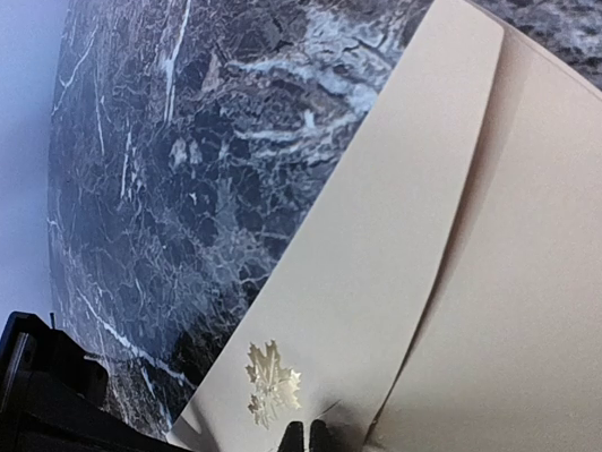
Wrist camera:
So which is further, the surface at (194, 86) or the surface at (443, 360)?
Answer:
The surface at (194, 86).
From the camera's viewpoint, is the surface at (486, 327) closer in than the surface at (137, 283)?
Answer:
Yes.
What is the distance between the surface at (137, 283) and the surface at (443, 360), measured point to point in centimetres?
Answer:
16.8 cm.
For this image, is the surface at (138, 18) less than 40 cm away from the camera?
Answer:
Yes.
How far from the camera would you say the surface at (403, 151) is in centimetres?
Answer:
7.4 cm.
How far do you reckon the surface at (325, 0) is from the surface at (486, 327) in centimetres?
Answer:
8.4 cm.
